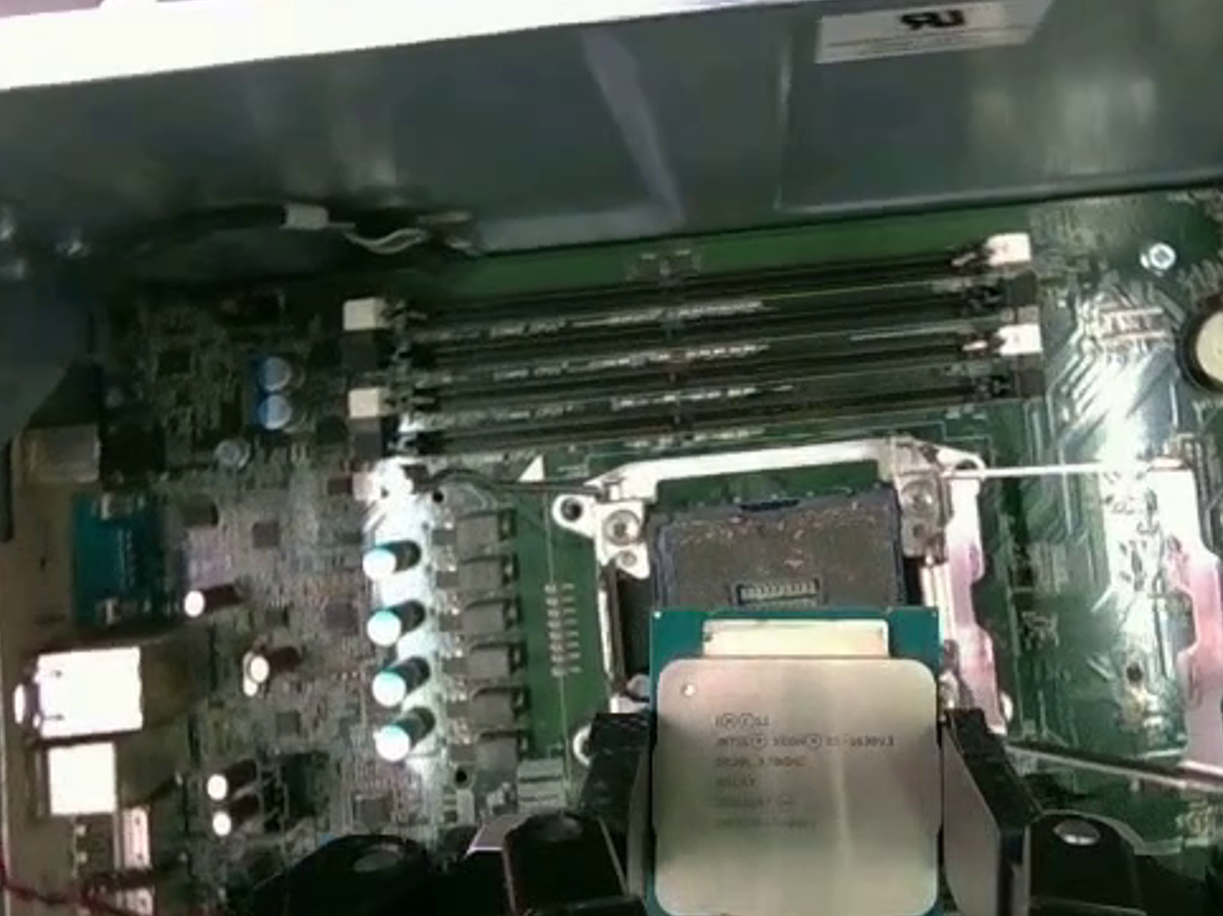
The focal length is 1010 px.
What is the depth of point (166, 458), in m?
0.24
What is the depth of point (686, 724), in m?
0.15
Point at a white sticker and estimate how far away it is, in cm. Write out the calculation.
Pixel: (975, 24)
Edges: (818, 39), (1041, 18)
Apparent span = √((1041 - 818)² + (39 - 18)²) = 224 px
Real span ≈ 3.0 cm
Distance from the camera = focal length × real span / apparent span = 1010 × 3.0 / 224 = 13.5 cm
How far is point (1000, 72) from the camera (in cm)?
15.5
